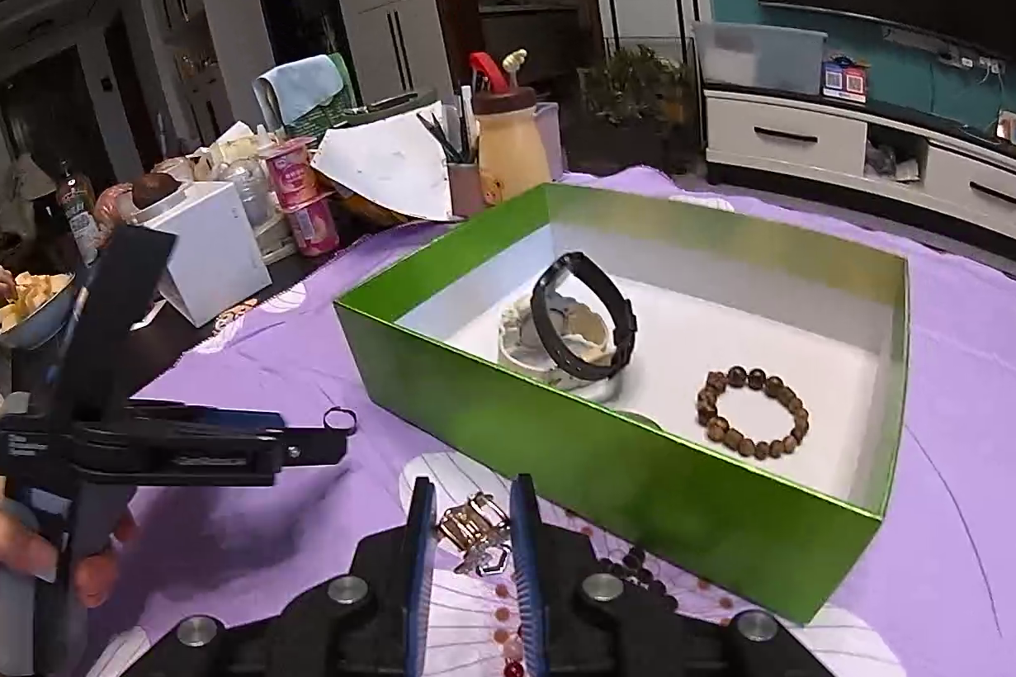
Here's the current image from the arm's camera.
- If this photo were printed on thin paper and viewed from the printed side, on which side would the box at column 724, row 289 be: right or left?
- right
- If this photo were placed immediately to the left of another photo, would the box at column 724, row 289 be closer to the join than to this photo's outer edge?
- yes
